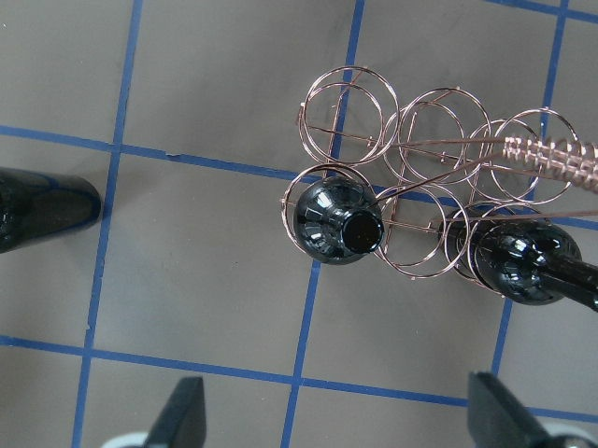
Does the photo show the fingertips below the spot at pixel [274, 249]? Yes
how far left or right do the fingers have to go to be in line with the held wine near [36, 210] Left 23.2 cm
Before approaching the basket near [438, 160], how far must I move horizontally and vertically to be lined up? Right 14.8 cm and up 10.1 cm
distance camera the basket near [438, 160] 50.6 cm
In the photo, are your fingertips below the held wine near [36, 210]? Yes
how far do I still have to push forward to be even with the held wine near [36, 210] 20.4 cm
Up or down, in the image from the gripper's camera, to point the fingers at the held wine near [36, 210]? Up
